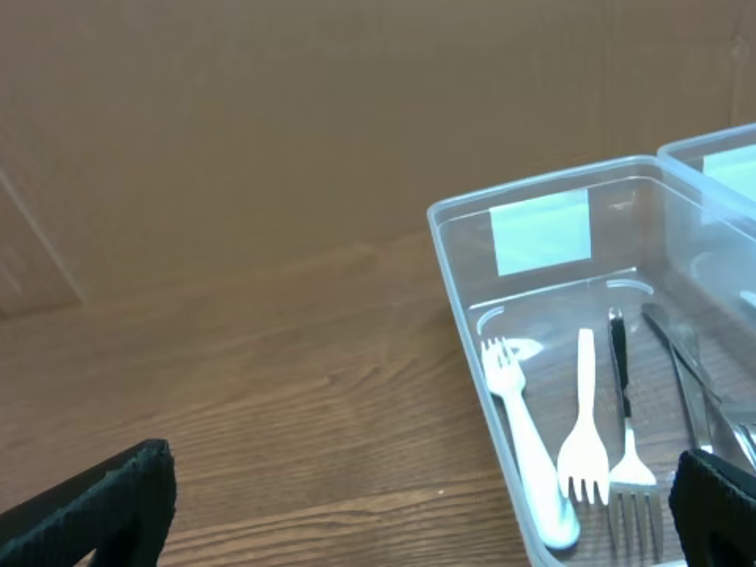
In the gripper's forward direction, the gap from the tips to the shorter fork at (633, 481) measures 12.6 cm.
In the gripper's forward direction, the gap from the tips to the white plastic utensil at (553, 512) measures 11.0 cm.
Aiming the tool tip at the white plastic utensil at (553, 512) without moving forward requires 6.5 cm right and 14.4 cm down.
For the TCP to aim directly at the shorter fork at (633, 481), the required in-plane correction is 11.0 cm right and 13.9 cm down.
